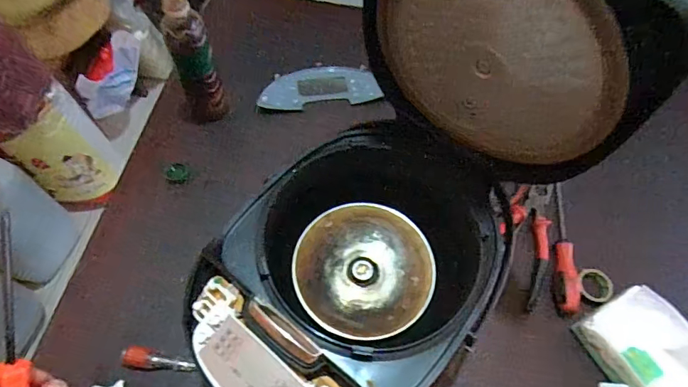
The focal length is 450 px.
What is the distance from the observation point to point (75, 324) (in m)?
0.585

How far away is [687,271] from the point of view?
2.507 ft

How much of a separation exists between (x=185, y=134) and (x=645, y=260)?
83.1 cm

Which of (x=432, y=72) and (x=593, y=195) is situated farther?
(x=593, y=195)

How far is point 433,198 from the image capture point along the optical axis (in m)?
0.555

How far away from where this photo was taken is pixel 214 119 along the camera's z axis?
0.719m

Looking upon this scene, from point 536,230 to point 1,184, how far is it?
1.206m

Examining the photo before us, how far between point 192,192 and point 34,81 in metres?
0.710

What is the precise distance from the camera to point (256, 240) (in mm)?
484

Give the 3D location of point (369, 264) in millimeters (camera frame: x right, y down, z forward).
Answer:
(32, 91, 582)

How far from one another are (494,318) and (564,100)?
0.326 meters

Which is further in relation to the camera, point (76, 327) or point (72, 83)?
point (72, 83)

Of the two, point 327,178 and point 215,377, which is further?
point 327,178

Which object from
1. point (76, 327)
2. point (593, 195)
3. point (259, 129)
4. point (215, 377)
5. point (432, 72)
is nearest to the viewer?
point (215, 377)

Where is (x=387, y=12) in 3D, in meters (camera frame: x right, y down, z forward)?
(0.042, -0.176, 0.440)

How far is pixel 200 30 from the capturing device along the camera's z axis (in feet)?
2.013

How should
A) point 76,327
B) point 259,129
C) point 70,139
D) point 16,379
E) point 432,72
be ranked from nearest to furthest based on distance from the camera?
point 16,379
point 432,72
point 76,327
point 259,129
point 70,139

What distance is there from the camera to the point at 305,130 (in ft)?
2.558

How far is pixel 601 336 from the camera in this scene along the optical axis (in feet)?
1.838

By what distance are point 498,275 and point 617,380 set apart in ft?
0.774

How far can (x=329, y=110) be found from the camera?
0.779 meters

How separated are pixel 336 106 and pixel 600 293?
492mm

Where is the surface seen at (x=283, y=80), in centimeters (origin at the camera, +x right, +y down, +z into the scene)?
(-10.4, -19.5, 78.2)
